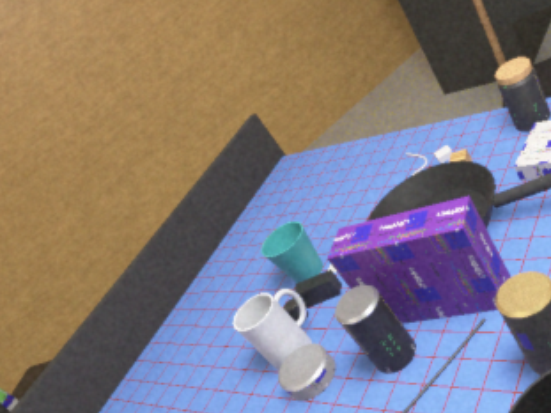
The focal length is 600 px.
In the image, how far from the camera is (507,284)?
0.627m

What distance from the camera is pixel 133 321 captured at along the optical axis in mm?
1245

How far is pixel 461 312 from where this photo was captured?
79.5 cm

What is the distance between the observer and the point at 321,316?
98.9 centimetres
